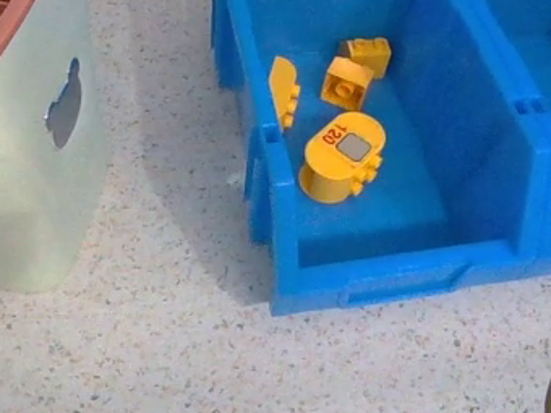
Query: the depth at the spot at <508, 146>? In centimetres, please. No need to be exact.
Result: 37 cm.
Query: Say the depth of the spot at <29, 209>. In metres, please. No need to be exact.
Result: 0.31 m.
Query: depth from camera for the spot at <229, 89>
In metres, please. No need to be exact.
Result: 0.49 m.
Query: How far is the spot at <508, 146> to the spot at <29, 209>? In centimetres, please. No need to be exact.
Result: 26 cm.
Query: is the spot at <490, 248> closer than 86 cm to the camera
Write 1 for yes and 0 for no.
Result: 1
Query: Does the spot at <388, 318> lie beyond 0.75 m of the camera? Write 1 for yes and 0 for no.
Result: 0
